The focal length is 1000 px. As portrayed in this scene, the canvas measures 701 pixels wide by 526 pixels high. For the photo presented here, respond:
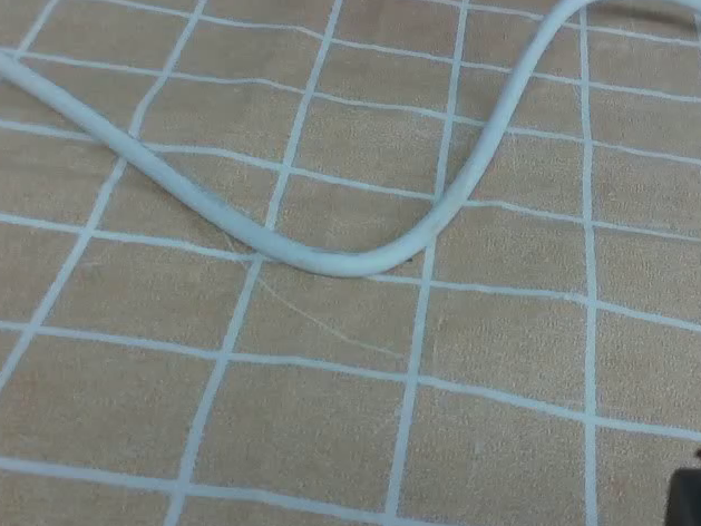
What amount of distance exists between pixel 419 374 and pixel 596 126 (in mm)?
133

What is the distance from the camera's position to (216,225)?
11.44 inches

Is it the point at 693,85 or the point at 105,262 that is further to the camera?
the point at 693,85

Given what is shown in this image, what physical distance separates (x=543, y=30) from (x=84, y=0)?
0.163 metres

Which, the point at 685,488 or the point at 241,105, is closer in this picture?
the point at 685,488

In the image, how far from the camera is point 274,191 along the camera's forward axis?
306mm

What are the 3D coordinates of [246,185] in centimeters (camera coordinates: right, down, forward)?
(-3.1, -2.3, 30.7)

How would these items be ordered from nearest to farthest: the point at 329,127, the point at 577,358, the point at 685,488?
1. the point at 685,488
2. the point at 577,358
3. the point at 329,127

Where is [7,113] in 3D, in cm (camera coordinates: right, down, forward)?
(-10.3, -4.5, 31.6)

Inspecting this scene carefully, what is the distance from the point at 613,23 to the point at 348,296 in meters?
0.190

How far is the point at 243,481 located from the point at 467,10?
227 mm

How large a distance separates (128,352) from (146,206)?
0.177 ft

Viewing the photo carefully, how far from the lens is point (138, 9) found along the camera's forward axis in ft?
1.192

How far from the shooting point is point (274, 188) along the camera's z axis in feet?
1.006

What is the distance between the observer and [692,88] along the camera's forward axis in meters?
0.370

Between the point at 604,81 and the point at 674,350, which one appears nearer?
the point at 674,350

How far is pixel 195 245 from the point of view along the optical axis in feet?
0.940

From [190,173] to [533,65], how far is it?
13.0 cm

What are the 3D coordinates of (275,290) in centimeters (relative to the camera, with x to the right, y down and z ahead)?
(-2.0, 0.8, 27.8)

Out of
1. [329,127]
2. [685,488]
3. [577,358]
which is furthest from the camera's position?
[329,127]

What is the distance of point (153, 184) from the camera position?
11.92 inches

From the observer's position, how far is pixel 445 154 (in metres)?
0.327

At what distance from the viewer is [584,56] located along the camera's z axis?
0.377 meters
